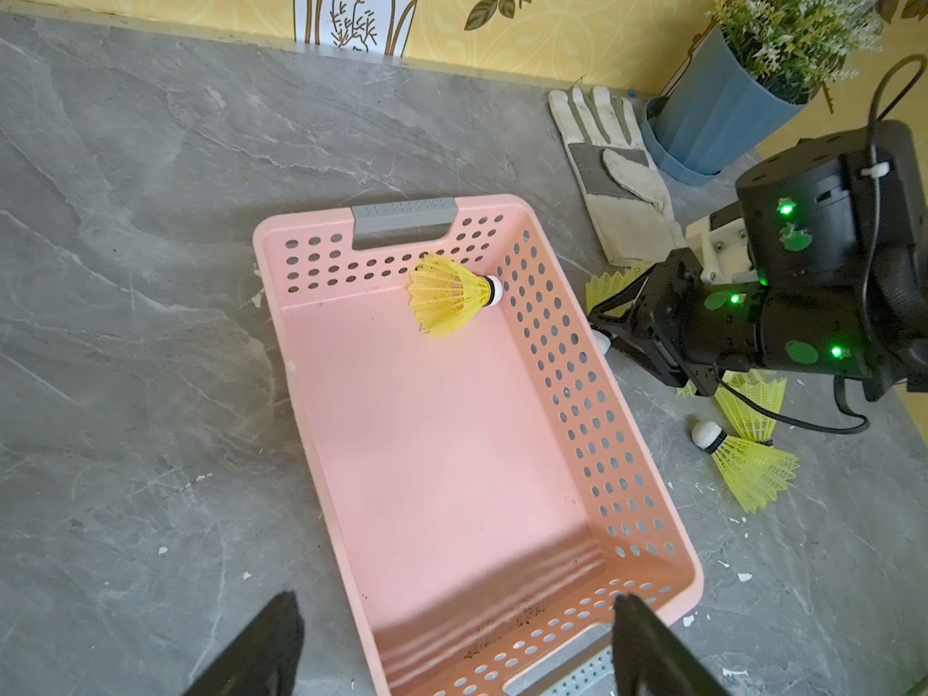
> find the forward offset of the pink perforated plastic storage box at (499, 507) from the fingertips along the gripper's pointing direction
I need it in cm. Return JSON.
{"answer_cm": 19.1}
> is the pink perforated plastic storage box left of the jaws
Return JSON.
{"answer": false}
